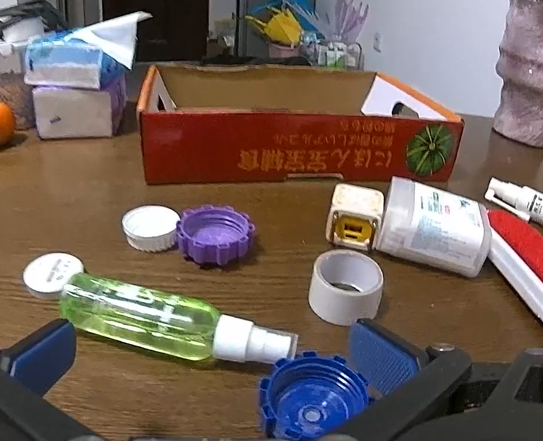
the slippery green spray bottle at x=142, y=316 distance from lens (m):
0.20
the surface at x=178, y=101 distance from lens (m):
0.56
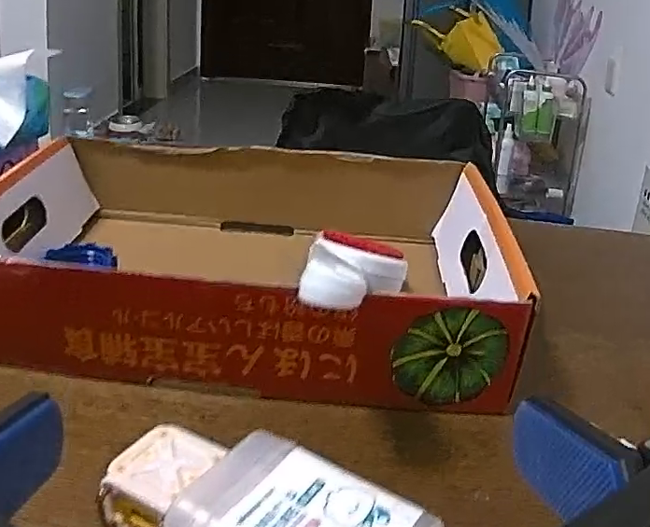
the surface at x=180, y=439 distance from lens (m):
0.27
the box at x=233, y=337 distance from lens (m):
0.34
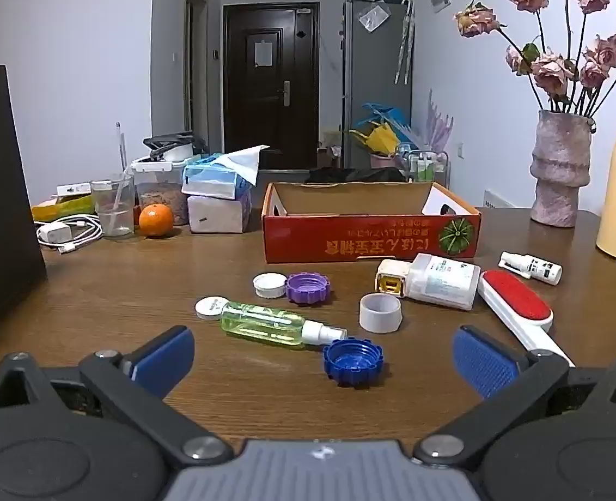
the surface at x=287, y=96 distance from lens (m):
4.65
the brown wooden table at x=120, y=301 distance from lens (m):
0.47
